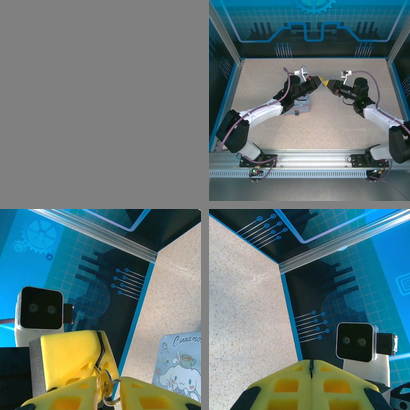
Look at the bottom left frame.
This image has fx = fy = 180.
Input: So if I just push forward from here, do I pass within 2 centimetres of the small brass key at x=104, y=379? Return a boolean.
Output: true
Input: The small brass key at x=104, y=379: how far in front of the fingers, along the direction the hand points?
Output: 1.0 centimetres
